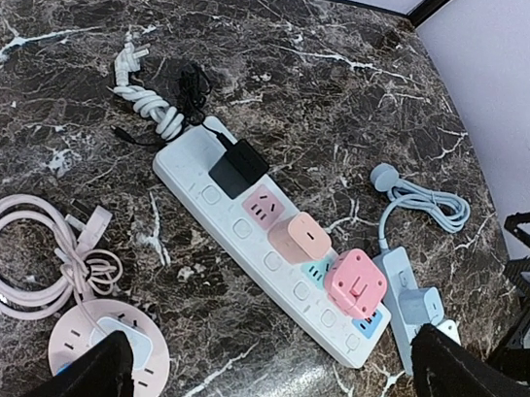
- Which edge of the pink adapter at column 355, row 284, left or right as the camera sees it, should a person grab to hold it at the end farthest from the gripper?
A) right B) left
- A)
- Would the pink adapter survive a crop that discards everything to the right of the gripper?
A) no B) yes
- A)
